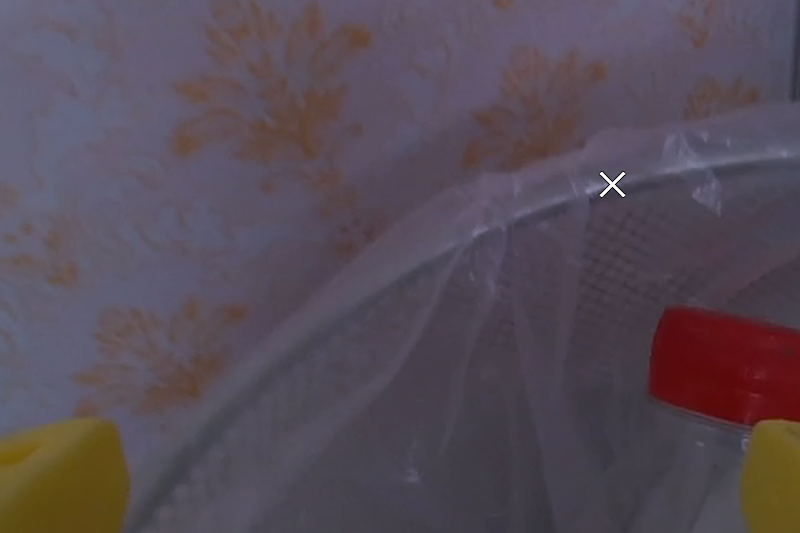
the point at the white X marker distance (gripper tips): 2.9 in
